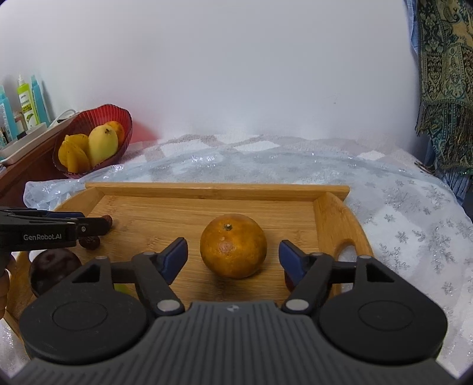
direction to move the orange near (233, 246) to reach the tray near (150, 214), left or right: left
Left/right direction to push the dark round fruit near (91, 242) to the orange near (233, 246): right.
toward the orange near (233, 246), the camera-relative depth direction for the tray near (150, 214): closer
